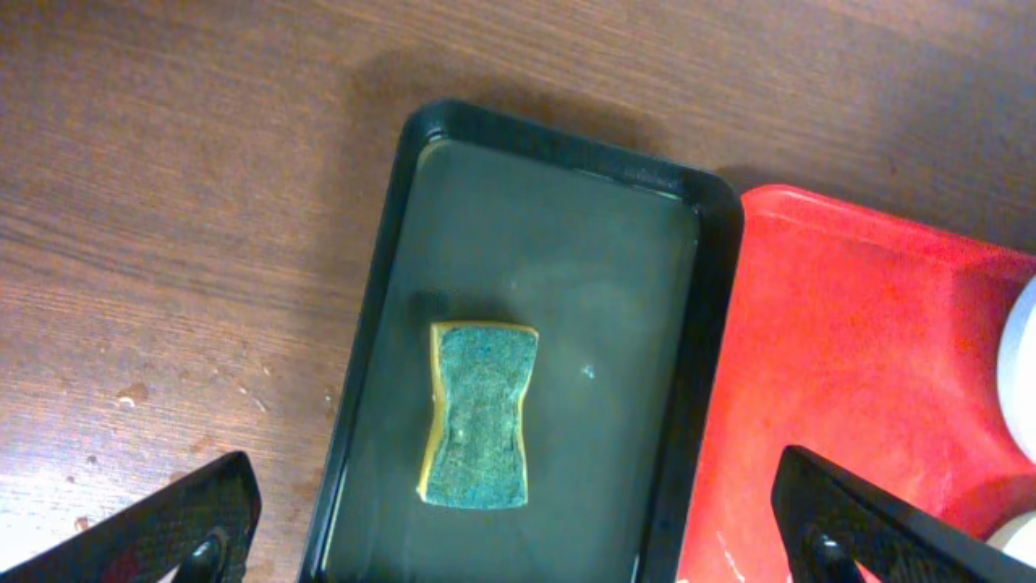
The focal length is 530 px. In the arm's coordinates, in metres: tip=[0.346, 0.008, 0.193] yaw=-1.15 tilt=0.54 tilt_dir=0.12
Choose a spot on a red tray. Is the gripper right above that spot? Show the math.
Red tray: at (871, 300)
Where the gripper would land: (457, 379)
Error right in the image ≈ 0.275 m
Error up in the image ≈ 0.046 m
Image right, in the arm's axes = (cos(yaw), sin(yaw)) = (cos(-1.15), sin(-1.15)) = (0.408, -0.913)
Image up, in the arm's axes = (-sin(yaw), cos(yaw)) = (0.913, 0.408)
Move = error right × image right + error up × image up = 0.275 × (0.408, -0.913) + 0.046 × (0.913, 0.408) = (0.154, -0.232) m
Target = tip + move = (0.346, 0.008) + (0.154, -0.232) = (0.500, -0.224) m
Length of the move = √(0.154² + (-0.232)²) = 0.278 m
Lined up (within 0.02 m)? 0.278 ≥ 0.02, so no
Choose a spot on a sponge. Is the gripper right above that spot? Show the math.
Sponge: at (483, 350)
Where the gripper would land: (457, 379)
Error right in the image ≈ 0.013 m
Error up in the image ≈ 0.015 m
Image right, in the arm's axes = (cos(yaw), sin(yaw)) = (cos(-1.15), sin(-1.15)) = (0.408, -0.913)
Image up, in the arm's axes = (-sin(yaw), cos(yaw)) = (0.913, 0.408)
Move = error right × image right + error up × image up = 0.013 × (0.408, -0.913) + 0.015 × (0.913, 0.408) = (0.019, -0.006) m
Target = tip + move = (0.346, 0.008) + (0.019, -0.006) = (0.365, 0.002) m
Length of the move = √(0.019² + (-0.006)²) = 0.01992 m
Lined up (within 0.02 m)? 0.01992 < 0.02, so yes
